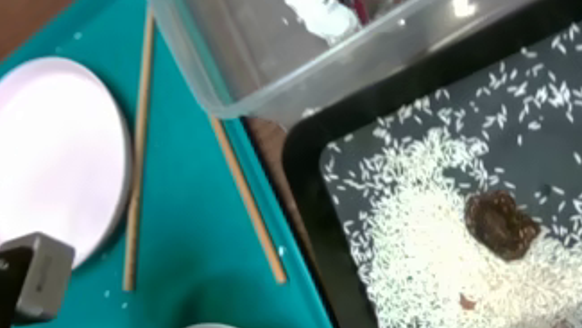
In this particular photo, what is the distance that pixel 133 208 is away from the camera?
45.2 centimetres

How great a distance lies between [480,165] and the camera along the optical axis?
357 millimetres

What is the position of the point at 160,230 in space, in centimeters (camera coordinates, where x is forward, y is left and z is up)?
(44.6, 10.1, -5.1)

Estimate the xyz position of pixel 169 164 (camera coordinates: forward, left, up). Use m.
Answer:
(0.451, 0.094, 0.000)

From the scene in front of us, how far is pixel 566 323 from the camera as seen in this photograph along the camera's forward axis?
32.7 centimetres

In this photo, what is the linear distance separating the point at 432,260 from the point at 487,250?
0.035 metres

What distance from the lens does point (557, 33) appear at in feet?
1.142

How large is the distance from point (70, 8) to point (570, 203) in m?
0.408

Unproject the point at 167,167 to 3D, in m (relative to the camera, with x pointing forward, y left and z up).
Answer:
(0.450, 0.096, -0.003)

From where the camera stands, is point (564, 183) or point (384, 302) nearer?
point (564, 183)

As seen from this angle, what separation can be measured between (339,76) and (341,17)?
0.212 feet

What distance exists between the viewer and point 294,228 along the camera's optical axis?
0.398m

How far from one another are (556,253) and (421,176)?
3.53 inches

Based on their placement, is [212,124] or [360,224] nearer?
[360,224]

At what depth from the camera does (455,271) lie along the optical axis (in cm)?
35.3

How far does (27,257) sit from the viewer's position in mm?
290

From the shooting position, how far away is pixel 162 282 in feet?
1.442

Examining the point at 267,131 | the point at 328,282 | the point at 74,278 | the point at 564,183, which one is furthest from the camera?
the point at 74,278

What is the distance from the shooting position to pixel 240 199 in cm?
42.1

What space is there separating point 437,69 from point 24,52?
14.18 inches

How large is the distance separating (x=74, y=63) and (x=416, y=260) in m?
0.313

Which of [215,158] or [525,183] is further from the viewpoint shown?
[215,158]

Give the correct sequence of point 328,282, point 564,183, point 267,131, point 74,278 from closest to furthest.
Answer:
1. point 564,183
2. point 328,282
3. point 267,131
4. point 74,278
